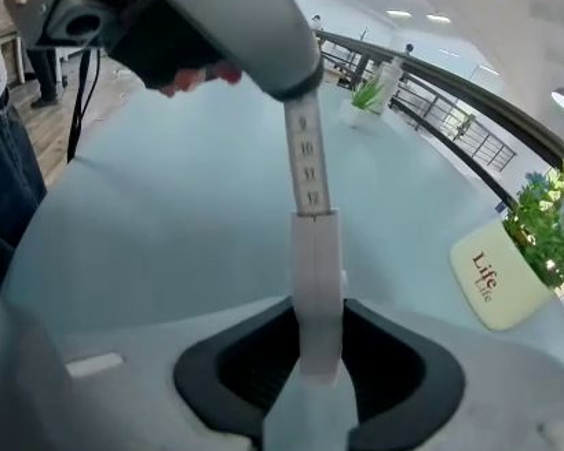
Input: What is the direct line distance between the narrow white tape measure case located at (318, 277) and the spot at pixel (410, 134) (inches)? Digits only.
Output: 26.7
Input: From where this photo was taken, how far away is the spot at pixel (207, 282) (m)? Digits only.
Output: 0.140
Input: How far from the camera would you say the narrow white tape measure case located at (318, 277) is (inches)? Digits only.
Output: 3.7
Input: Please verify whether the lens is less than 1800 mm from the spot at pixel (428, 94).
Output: no
